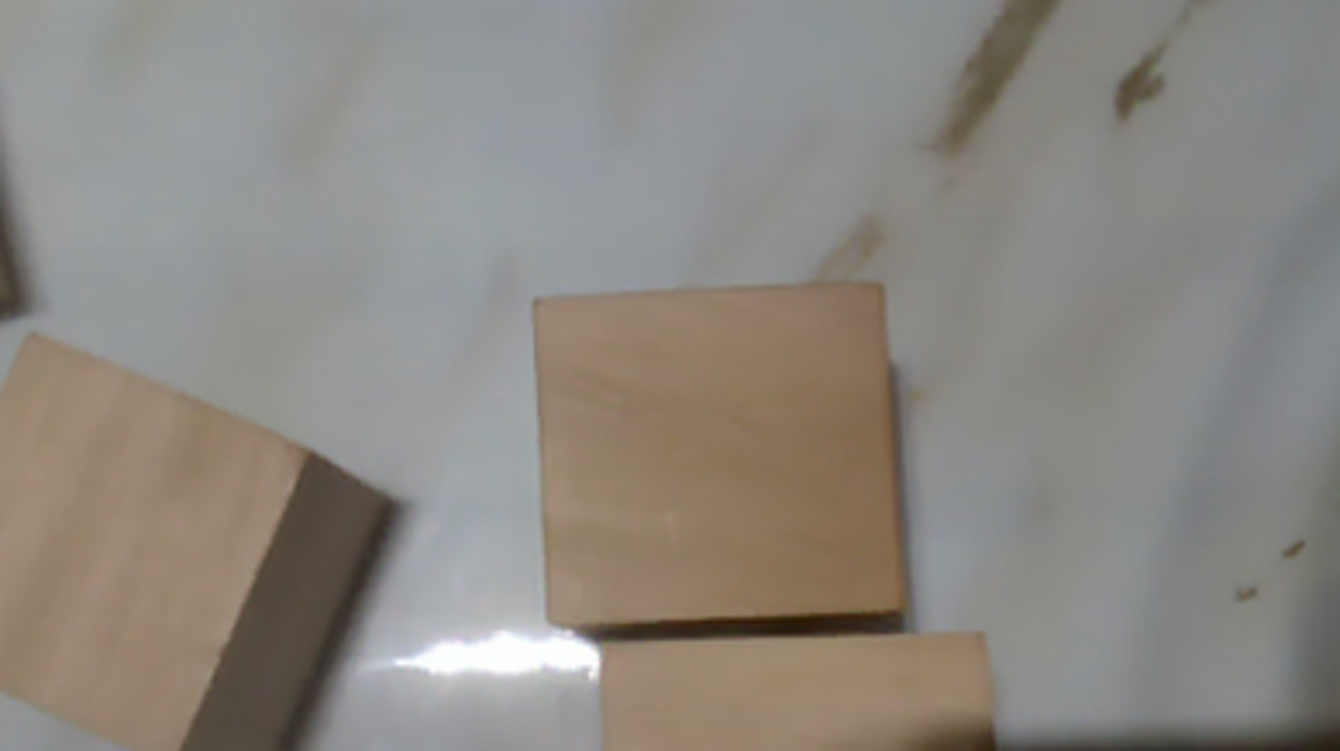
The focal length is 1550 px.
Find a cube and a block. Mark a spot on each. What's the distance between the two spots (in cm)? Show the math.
Cube: pixel (718, 422), depth: about 21.8 cm
Block: pixel (136, 577), depth: about 22.6 cm
Offset across the image: about 8.6 cm
Depth offset = 22.6 - 21.8 = 0.8 cm
Total distance = sqrt(offset across the image^2 + depth offset^2) = sqrt(8.6^2 + 0.8^2) = 8.6 cm
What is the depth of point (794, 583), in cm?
21.5
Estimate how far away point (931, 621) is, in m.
0.260
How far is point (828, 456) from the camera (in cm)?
21.6
